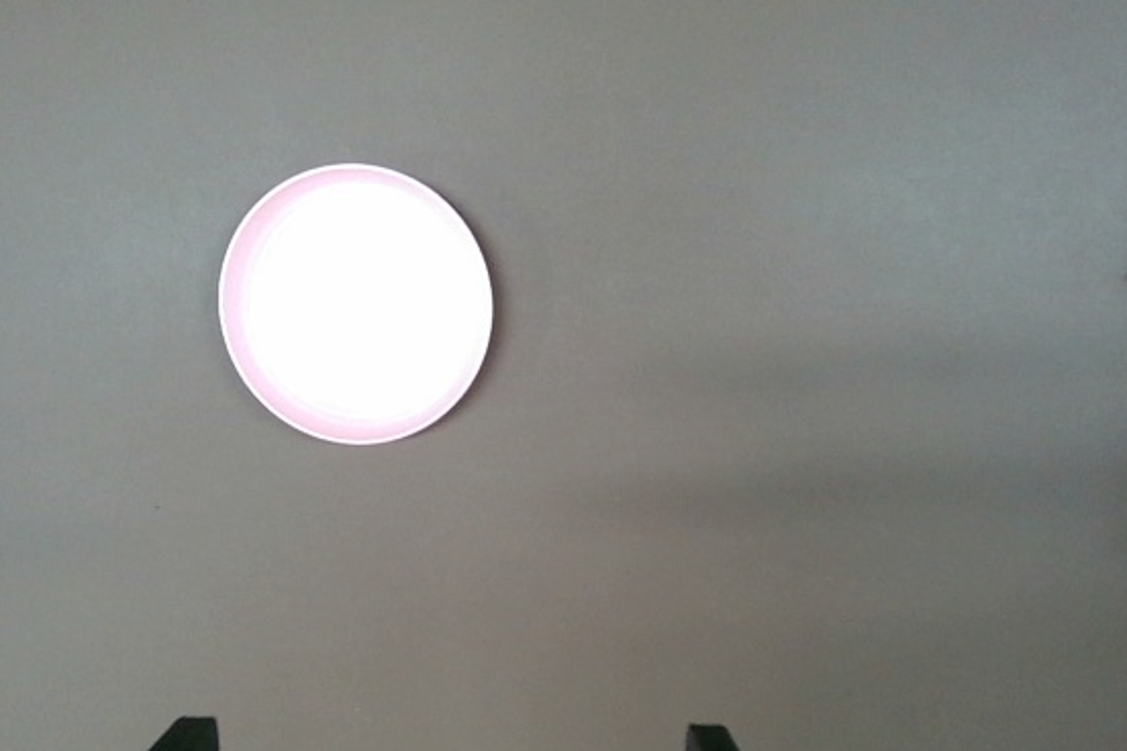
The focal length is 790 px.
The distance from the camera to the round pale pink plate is 58.0 cm.
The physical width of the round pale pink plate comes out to 19.5 cm.
